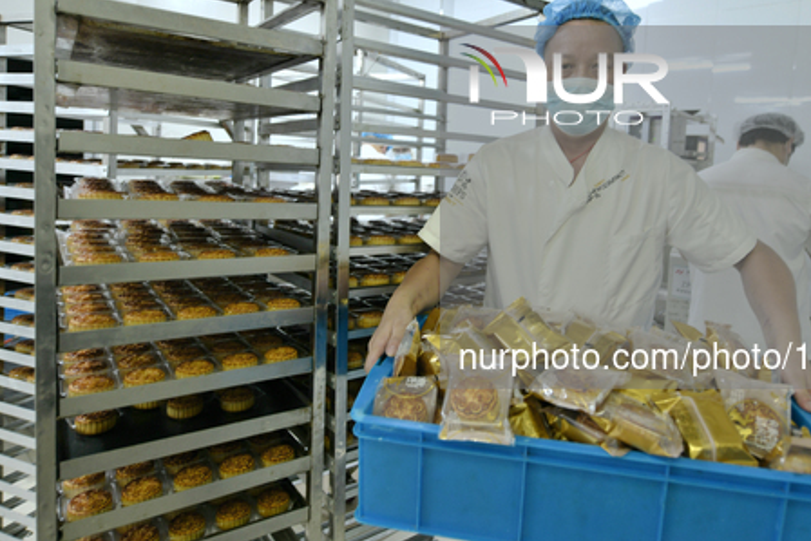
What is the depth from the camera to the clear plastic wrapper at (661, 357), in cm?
103.7
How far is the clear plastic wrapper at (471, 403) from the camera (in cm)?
78.5
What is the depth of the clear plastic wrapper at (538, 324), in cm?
112.6
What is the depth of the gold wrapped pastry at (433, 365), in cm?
103.6
